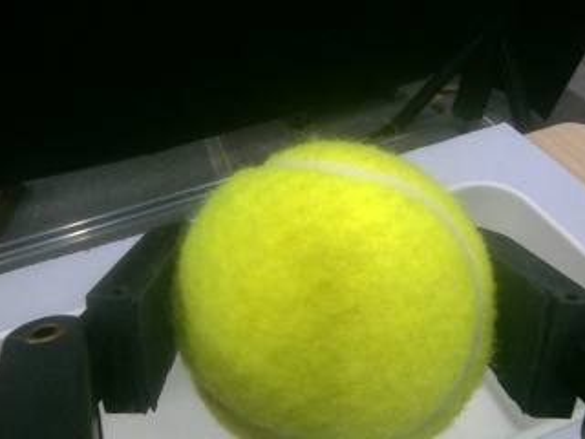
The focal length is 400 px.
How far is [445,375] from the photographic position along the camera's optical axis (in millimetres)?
69

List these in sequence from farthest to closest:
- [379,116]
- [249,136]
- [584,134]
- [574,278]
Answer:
[379,116] → [249,136] → [584,134] → [574,278]

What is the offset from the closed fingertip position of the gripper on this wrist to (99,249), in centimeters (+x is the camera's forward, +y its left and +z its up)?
(17.7, 14.9, -1.6)

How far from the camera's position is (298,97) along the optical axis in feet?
3.982

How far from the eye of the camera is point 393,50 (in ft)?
3.923

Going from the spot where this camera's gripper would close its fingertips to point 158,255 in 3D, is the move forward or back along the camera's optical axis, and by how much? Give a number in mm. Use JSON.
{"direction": "back", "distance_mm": 33}

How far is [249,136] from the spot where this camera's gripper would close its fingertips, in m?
1.318

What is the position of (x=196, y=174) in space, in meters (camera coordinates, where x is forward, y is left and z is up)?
(1.270, 0.308, 0.144)

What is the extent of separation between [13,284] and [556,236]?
12.73 inches

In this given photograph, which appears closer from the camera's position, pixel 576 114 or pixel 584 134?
pixel 584 134

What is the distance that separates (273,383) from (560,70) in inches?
55.63

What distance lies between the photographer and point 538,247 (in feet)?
0.583

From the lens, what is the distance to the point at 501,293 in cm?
8.2

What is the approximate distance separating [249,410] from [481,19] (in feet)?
4.678

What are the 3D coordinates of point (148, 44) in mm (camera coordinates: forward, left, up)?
(929, 340, 413)

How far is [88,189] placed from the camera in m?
1.247

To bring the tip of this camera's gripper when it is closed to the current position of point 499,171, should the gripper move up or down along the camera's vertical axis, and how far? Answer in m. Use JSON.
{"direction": "up", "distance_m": 0.047}

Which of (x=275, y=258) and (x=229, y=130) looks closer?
(x=275, y=258)

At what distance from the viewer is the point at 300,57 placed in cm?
110.3

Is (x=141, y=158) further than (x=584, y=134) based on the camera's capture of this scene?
Yes

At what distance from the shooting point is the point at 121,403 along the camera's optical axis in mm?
69

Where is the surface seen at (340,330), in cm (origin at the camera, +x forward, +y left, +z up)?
(6.5, -0.8, -1.8)

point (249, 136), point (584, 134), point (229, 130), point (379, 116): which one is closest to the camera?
point (584, 134)

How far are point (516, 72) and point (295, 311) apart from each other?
1.451m

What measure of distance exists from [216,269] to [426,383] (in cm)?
4.1

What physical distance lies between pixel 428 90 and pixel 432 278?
1.425 m

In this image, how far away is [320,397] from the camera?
66mm
